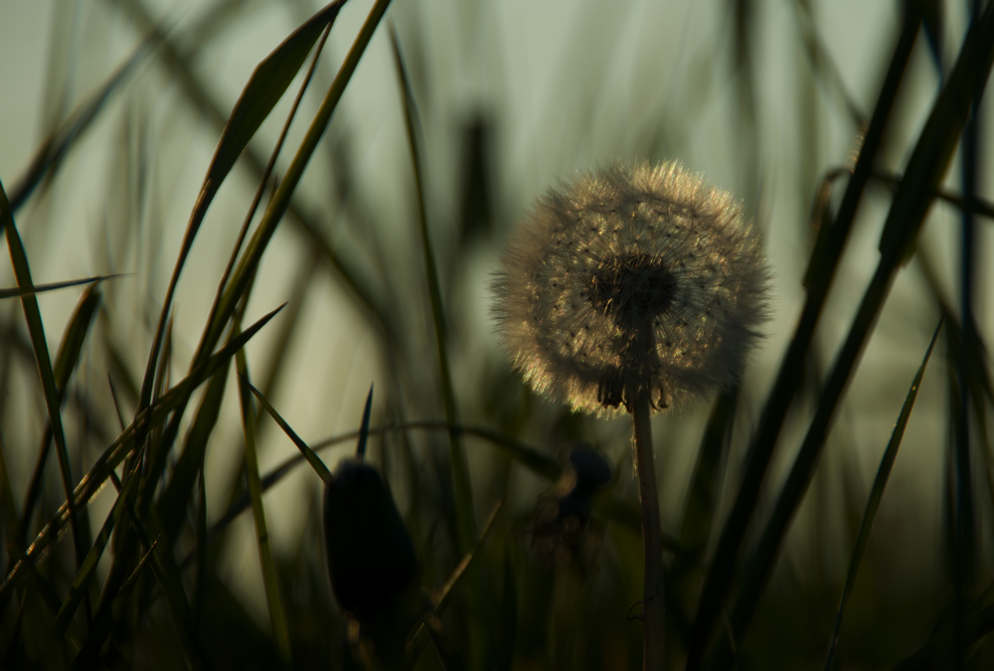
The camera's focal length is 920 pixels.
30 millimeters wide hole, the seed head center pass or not yep
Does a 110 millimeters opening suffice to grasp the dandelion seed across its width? yep
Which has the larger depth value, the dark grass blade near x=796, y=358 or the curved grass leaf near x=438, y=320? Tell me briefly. The more distant is the curved grass leaf.
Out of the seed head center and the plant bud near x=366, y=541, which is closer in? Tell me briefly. The plant bud is the nearer one.
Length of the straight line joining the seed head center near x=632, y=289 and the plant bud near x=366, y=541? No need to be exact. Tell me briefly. Roughly 67 millimeters in a straight line.
